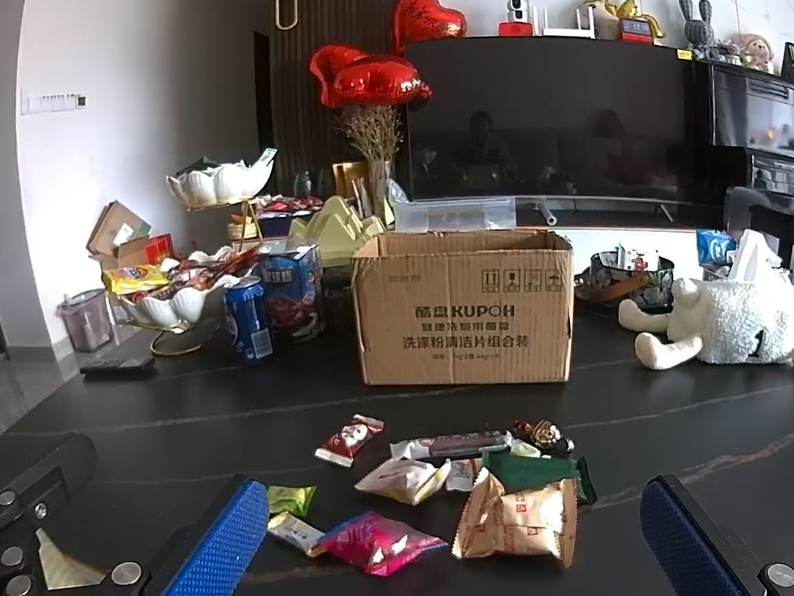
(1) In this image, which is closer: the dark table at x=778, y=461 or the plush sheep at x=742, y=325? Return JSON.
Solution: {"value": "dark table"}
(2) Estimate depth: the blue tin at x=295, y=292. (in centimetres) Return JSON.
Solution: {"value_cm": 62.0}
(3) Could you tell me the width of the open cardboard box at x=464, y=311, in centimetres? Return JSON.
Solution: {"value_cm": 23.0}
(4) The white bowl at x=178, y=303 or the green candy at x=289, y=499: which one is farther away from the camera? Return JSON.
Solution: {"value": "white bowl"}
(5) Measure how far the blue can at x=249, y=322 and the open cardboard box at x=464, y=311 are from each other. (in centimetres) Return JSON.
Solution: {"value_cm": 29.9}
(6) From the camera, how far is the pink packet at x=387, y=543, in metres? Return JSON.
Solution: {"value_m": 0.272}
